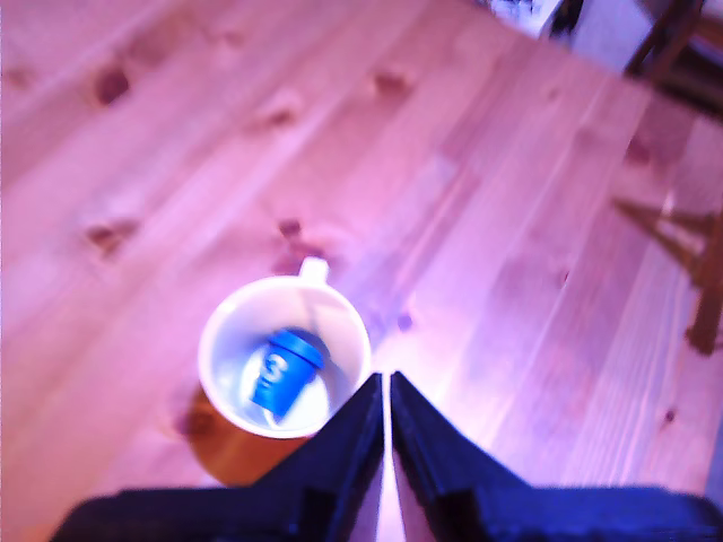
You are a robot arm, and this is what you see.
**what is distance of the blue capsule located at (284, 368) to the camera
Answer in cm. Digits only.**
28

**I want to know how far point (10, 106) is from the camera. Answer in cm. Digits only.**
40

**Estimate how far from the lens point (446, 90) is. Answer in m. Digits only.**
0.47

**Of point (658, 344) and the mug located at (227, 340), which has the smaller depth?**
mug located at (227, 340)

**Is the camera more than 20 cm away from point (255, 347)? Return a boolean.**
true

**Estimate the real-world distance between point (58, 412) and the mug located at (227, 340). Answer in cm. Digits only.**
12

